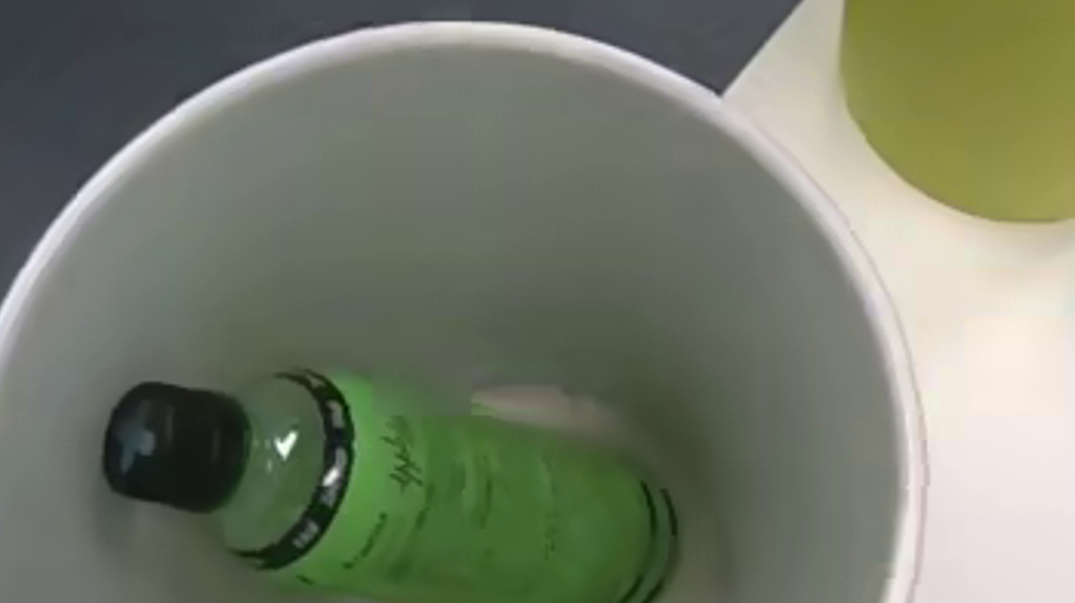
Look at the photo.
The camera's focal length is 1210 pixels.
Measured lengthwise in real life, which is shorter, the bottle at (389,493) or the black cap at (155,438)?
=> the black cap
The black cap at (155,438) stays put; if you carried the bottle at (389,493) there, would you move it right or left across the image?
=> left
